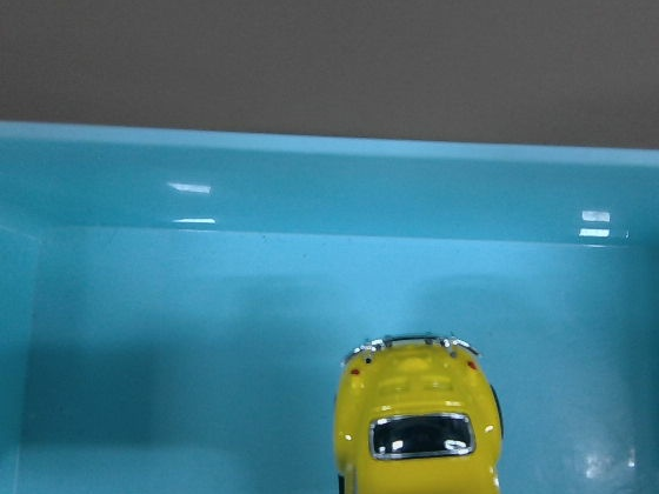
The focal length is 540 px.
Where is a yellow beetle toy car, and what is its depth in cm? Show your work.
Position in the image: (417, 406)
Endpoints: (334, 434), (503, 434)
Size in pixels = 503 - 334 = 169 px
Actual size ≈ 4.2 cm
Distance from the camera = focal length × actual size / size in pixels = 540 × 4.2 / 169 = 13.4 cm
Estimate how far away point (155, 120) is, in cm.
24.0
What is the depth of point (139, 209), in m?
0.203
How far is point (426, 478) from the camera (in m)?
0.122
